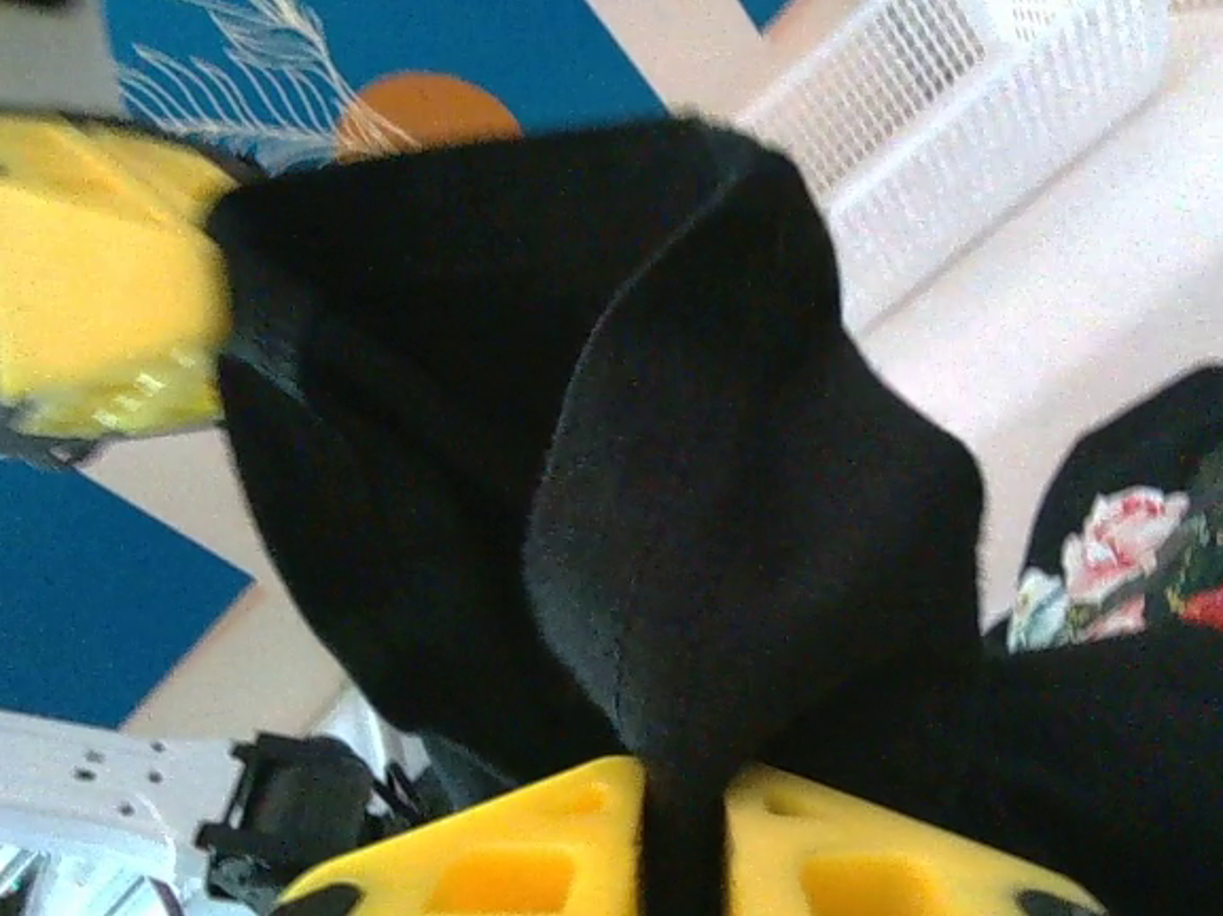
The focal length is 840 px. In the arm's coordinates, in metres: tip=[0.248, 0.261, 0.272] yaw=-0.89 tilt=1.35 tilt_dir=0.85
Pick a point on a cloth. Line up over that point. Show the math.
Cloth: at (721, 480)
Where the gripper would land: (686, 798)
Offset right in the image ≈ 0.022 m
Offset up in the image ≈ 0.017 m
Image right, in the arm's axes = (cos(yaw), sin(yaw)) = (cos(-0.89), sin(-0.89)) = (0.629, -0.777)
Image up, in the arm's axes = (-sin(yaw), cos(yaw)) = (0.777, 0.629)
Move = offset right · image right + offset up · image up = 0.022 · (0.629, -0.777) + 0.017 · (0.777, 0.629) = (0.027, -0.006) m
Goal = tip + move = (0.248, 0.261) + (0.027, -0.006) = (0.275, 0.255) m
Distance to move = √(0.027² + (-0.006)²) = 0.028 m
Lined up already (within 0.02 m)? 0.028 ≥ 0.02, so no
